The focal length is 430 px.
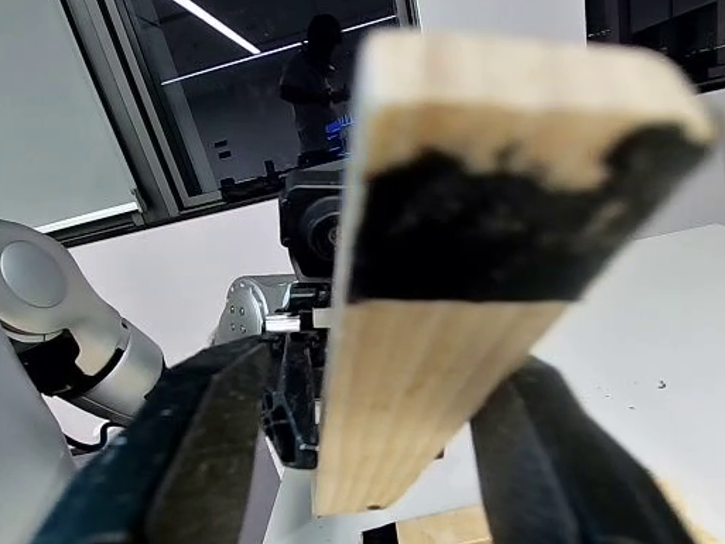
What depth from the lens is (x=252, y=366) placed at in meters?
0.09

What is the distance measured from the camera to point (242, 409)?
3.16 inches

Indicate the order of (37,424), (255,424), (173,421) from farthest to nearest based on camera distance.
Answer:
(37,424)
(255,424)
(173,421)

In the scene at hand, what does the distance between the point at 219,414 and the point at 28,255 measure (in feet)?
0.85

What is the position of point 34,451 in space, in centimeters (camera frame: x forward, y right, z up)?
(21.7, -16.8, -9.2)

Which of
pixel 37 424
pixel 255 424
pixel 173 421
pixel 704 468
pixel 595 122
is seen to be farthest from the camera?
pixel 704 468

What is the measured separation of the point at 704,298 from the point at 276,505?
0.60 metres

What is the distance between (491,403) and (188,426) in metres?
0.05

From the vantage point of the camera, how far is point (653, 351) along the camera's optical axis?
47.5 cm

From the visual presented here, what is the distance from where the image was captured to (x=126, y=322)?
1.087 ft

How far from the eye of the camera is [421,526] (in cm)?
31.2

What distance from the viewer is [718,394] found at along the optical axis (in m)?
0.39

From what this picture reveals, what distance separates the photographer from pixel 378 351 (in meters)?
0.07

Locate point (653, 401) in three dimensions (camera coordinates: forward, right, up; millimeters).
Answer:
(396, 283, -126)

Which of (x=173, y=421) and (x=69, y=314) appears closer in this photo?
(x=173, y=421)

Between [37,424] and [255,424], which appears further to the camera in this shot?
[37,424]

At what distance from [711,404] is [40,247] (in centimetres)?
54.8

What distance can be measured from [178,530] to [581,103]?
0.07 m

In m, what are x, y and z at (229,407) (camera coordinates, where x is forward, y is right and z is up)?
(0.074, -0.023, -0.024)

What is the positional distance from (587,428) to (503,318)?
0.069 feet

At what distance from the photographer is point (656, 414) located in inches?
14.99

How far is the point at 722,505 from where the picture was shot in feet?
0.92

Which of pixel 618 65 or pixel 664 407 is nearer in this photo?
pixel 618 65
